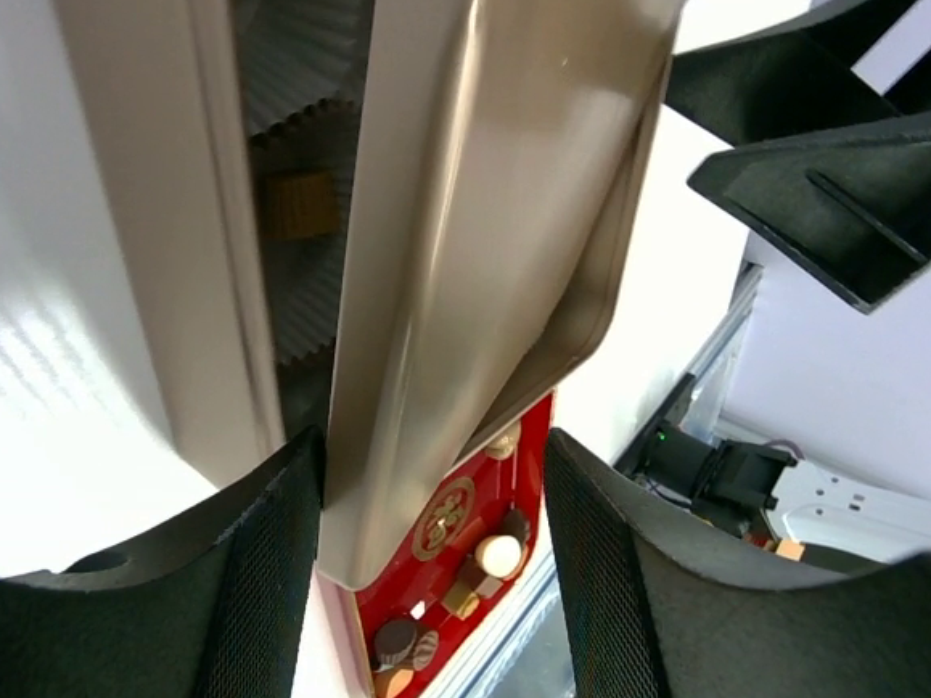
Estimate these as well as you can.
The gold emblem at (447, 512) — how far ahead of the fingertips along the approach axis? Don't use digits.

Nine centimetres

